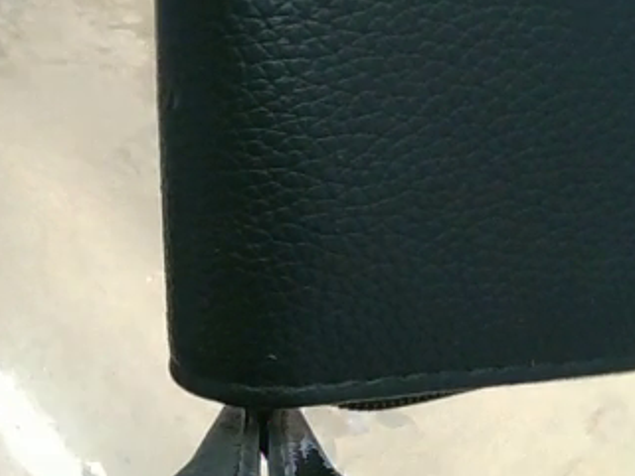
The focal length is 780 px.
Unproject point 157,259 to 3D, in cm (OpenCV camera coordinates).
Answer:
(-10.4, 1.5, 50.2)

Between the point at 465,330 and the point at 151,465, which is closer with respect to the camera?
the point at 465,330

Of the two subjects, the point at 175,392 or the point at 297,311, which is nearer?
the point at 297,311

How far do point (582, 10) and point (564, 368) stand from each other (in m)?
0.050

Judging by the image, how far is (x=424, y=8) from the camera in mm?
104

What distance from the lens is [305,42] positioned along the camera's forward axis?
101 millimetres

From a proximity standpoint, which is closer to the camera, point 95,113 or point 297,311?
point 297,311

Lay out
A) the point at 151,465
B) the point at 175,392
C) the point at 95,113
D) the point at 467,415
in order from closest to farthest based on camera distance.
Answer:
1. the point at 151,465
2. the point at 175,392
3. the point at 467,415
4. the point at 95,113

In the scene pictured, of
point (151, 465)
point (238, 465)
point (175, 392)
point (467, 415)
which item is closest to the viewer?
point (238, 465)

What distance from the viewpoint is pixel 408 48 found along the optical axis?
0.104 m

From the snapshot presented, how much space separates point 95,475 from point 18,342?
95 mm

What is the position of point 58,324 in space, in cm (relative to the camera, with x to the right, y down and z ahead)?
(-15.6, 5.2, 45.8)

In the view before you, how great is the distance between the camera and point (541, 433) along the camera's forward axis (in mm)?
490

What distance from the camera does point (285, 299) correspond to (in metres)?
0.108

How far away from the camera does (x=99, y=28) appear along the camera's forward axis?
2.015 ft

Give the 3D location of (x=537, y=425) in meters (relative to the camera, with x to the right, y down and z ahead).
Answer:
(0.139, 0.120, 0.492)

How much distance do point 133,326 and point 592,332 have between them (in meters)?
0.387

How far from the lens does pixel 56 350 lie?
0.448 m

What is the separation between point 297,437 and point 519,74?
2.38 inches

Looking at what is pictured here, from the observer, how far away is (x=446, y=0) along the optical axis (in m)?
0.104

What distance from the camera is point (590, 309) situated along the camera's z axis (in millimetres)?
114

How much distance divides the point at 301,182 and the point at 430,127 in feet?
0.061
